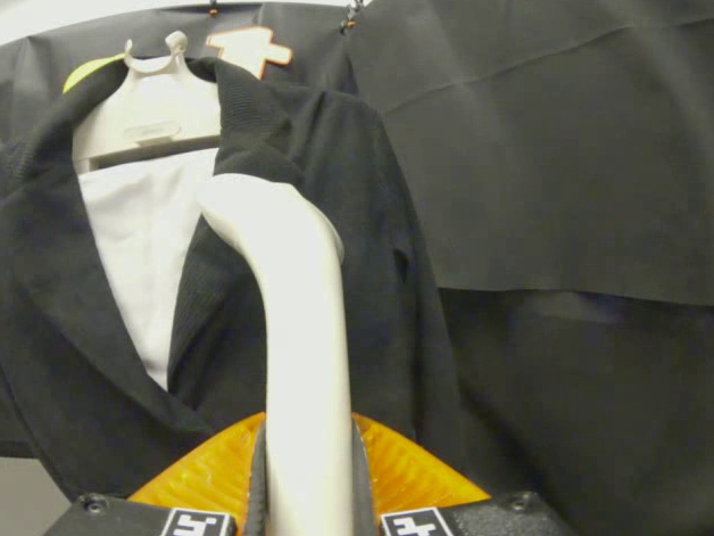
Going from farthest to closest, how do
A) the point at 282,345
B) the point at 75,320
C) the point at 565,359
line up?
1. the point at 565,359
2. the point at 75,320
3. the point at 282,345

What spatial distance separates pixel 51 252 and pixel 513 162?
1.803 feet

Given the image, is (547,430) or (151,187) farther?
(547,430)

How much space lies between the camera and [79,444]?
0.650 feet

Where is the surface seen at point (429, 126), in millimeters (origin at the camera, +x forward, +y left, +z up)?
(603, -135, 287)

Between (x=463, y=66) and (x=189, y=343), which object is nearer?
(x=189, y=343)

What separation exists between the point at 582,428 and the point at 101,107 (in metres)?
0.77

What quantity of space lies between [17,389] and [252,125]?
319 millimetres

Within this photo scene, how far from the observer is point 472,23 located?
45.0 cm

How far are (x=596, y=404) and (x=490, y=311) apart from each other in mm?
260

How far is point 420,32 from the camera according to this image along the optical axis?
21.89 inches

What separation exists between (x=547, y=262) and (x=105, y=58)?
962 millimetres

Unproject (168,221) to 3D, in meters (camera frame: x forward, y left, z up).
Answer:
(0.234, 0.132, 0.039)

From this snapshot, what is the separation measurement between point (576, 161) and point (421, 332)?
33.4cm

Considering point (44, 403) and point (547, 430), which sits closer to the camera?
point (44, 403)

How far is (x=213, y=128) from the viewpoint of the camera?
254mm

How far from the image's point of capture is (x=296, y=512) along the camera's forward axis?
8.6 centimetres

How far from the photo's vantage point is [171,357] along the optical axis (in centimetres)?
22.5

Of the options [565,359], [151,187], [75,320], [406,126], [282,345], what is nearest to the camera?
[282,345]

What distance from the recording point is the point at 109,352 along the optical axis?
0.19 metres

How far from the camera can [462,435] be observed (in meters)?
0.32

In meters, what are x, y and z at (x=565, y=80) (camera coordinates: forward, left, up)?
(0.364, -0.289, 0.284)

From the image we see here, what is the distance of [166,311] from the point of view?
0.762ft
